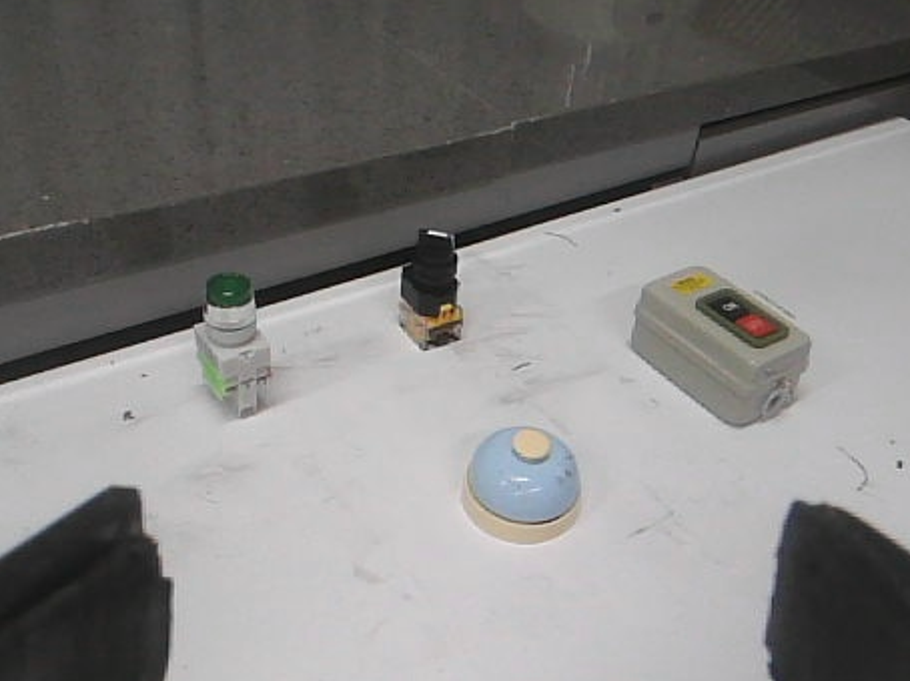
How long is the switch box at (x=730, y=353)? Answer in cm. 11 centimetres
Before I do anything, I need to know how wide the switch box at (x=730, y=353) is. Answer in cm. 7 centimetres
